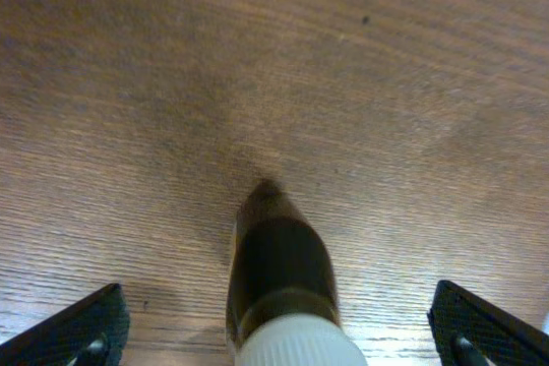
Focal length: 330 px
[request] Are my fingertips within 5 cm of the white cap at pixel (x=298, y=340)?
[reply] yep
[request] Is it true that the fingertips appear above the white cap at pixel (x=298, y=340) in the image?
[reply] yep
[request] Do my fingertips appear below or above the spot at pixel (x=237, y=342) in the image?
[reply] above
